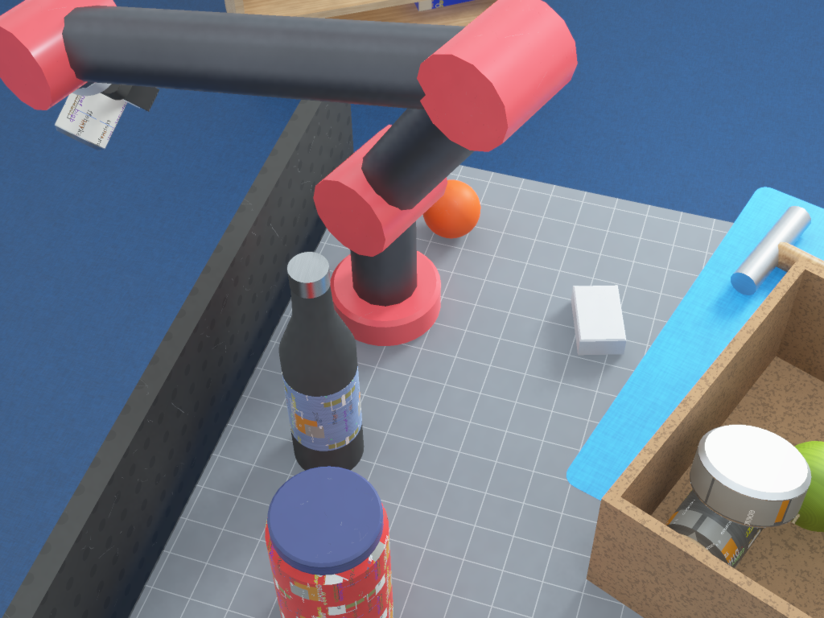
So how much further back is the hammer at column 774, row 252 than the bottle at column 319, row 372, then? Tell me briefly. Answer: It's 233 millimetres farther away.
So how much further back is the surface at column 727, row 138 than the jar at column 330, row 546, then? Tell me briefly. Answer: It's 1747 millimetres farther away.
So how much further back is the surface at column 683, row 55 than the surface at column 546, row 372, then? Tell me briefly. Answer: It's 1639 millimetres farther away.
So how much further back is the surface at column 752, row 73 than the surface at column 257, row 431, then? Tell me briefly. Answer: It's 1633 millimetres farther away.
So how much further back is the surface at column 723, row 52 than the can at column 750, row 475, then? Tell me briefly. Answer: It's 1850 millimetres farther away.
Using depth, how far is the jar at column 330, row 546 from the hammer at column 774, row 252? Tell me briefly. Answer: Around 564 millimetres.
